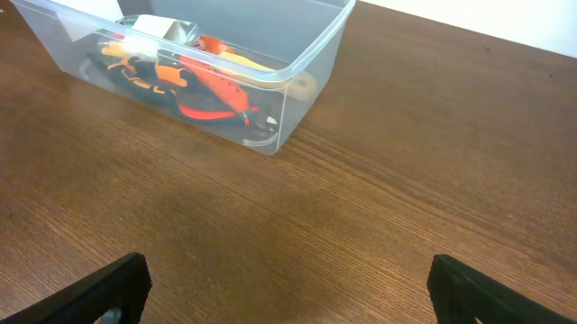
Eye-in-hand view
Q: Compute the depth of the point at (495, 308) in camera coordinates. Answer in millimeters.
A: about 65 millimeters
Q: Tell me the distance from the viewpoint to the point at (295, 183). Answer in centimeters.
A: about 26.7 centimeters
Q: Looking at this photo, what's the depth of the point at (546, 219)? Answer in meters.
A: about 0.257 meters
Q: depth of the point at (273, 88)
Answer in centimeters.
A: about 21.4 centimeters
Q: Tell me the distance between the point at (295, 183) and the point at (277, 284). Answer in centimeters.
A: about 9.2 centimeters
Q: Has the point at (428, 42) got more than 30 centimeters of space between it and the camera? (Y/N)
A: Y
